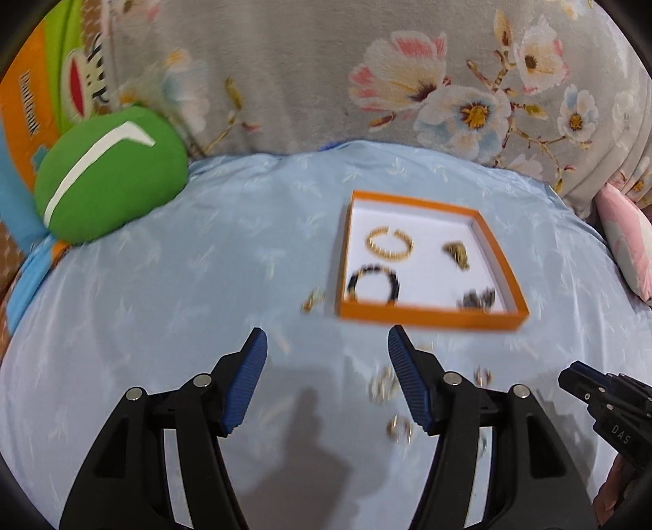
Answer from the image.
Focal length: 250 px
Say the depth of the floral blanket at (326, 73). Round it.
About 35 cm.
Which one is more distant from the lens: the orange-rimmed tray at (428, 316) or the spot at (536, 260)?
The spot at (536, 260).
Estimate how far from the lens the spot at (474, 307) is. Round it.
About 23 cm.
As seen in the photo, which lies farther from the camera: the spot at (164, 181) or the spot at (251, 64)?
The spot at (164, 181).
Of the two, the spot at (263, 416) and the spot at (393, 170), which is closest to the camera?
The spot at (263, 416).
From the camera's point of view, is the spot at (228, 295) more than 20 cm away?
Yep.
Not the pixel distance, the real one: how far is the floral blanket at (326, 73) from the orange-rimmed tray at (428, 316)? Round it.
About 42 cm.
